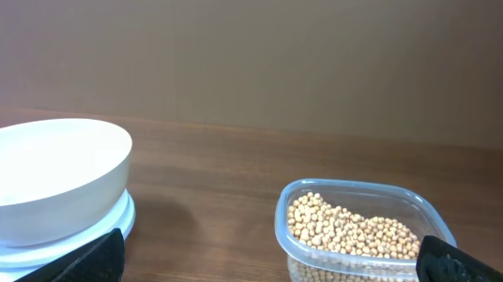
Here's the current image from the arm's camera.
If someone slid the white bowl seen at (53, 162) over to the scale seen at (5, 263), would it travel up or down in the frame?
=> down
Answer right or left: which side of the gripper is the scale seen at (5, 263) on in the image?
=> left
Along the horizontal axis, is the gripper to the left of the white bowl seen at (53, 162)? Reply YES or NO.
=> NO.
